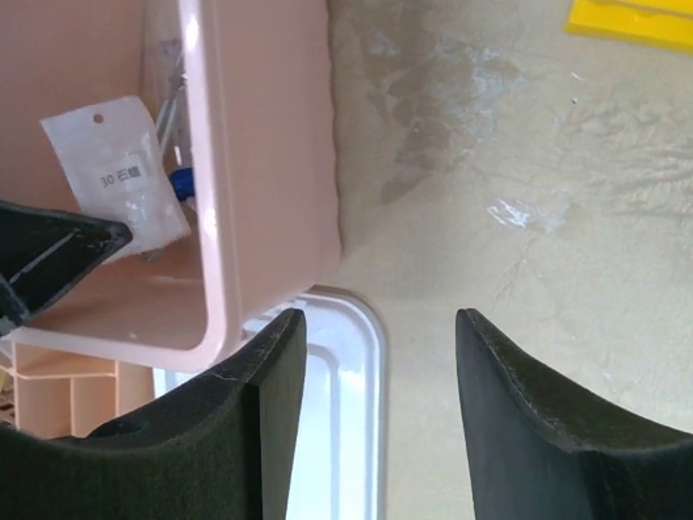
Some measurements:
**Must the end effector translate rightward to align with the white packet at (103, 134)?**
No.

**Tell me the distance from the camera to the white packet at (103, 134). I need it in cm. Round it. Digits only.**
34

